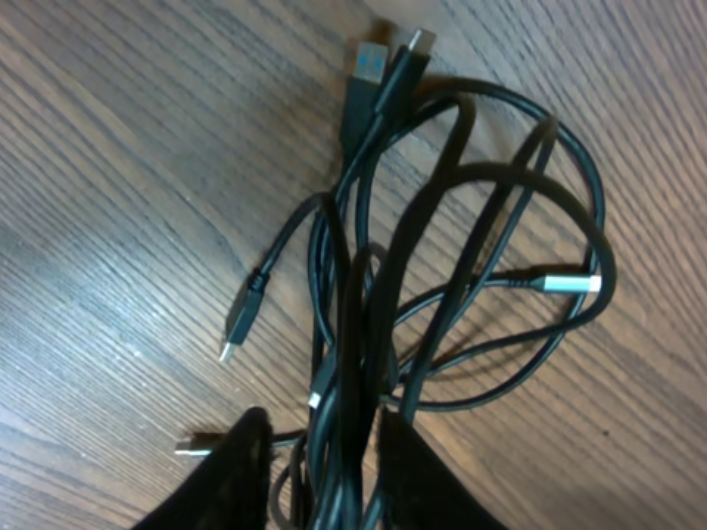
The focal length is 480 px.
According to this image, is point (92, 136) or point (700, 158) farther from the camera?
point (700, 158)

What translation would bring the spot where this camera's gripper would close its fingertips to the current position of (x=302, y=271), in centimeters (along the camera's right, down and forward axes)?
(-1.8, -3.1, 12.5)

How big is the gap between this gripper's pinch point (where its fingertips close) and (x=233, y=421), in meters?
0.179

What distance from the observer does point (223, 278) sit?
0.718 ft

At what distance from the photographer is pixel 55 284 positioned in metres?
0.214

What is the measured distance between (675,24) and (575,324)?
5.23 inches

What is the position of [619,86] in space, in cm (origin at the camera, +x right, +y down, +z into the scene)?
(10.6, -7.2, 19.5)

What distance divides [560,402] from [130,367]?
228mm

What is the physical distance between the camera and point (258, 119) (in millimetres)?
190

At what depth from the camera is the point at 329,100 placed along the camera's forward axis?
18.9 centimetres

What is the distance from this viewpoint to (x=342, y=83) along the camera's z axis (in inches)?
7.36

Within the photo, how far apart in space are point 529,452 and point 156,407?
0.211 m

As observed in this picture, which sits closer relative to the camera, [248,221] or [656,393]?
[248,221]

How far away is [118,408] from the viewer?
247 mm

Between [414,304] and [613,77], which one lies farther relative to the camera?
[414,304]

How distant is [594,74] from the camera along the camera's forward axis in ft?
0.633

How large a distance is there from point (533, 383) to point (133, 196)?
0.718 feet

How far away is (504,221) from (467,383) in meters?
0.091

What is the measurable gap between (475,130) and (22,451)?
288 millimetres

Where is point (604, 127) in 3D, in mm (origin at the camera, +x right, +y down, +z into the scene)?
(104, -57, 202)

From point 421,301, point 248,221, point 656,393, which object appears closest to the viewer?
point 248,221

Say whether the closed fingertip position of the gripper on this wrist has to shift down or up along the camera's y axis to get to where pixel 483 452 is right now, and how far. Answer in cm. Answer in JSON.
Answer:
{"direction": "down", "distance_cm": 7.4}

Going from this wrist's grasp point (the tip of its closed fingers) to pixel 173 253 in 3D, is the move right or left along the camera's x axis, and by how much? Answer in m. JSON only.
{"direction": "left", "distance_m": 0.076}

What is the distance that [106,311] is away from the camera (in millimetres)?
222

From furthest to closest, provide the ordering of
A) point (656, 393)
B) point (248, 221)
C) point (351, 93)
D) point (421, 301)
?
point (656, 393)
point (421, 301)
point (248, 221)
point (351, 93)

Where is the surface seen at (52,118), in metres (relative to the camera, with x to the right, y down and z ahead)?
(-0.120, -0.058, 0.184)

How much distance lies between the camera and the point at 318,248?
0.211 meters
